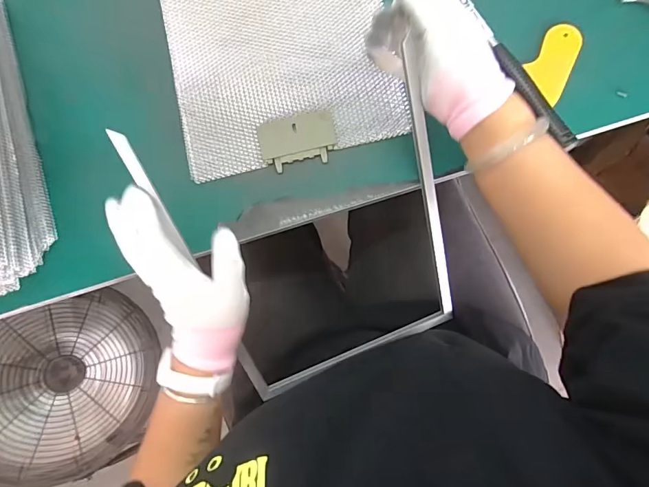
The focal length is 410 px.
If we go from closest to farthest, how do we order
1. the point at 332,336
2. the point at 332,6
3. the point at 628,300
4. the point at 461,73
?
the point at 628,300 → the point at 461,73 → the point at 332,6 → the point at 332,336

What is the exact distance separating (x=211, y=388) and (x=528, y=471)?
262 millimetres

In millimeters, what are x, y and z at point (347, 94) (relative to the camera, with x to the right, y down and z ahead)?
(26, -167, 455)

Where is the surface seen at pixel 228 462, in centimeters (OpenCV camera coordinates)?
(-6.4, 14.5, 26.9)

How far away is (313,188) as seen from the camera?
46.0cm

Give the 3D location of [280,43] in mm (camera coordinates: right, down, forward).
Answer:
(-51, -233, 472)

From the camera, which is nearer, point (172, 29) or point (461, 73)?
point (461, 73)

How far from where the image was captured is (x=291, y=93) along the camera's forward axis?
1.526ft

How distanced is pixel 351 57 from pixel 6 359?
95.0 cm

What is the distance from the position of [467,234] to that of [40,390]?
950mm

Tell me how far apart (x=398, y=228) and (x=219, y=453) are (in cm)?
37.9

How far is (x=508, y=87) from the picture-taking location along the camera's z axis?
1.126 ft

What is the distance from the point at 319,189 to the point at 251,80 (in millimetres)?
151

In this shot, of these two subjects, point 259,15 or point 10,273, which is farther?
point 259,15

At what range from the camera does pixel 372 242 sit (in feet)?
1.926

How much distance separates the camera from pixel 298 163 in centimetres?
45.5

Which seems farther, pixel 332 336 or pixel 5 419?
pixel 5 419

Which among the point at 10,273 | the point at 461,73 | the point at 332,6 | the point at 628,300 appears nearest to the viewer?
the point at 628,300

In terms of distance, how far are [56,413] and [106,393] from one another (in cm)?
10.3

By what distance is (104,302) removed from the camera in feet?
3.306

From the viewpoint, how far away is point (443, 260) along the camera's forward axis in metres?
0.473

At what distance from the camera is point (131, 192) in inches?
13.20

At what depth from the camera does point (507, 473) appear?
23.1 cm
